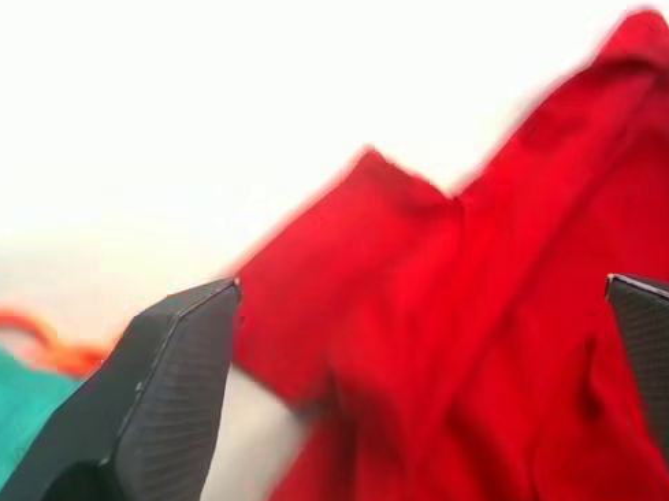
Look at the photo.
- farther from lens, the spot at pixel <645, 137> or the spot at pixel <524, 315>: the spot at pixel <645, 137>
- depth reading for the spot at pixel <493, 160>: 0.266 m
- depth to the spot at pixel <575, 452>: 0.177 m
